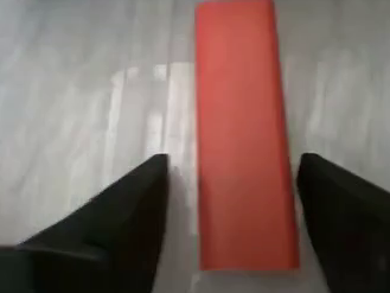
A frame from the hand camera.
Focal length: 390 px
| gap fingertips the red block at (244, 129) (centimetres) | 2 |
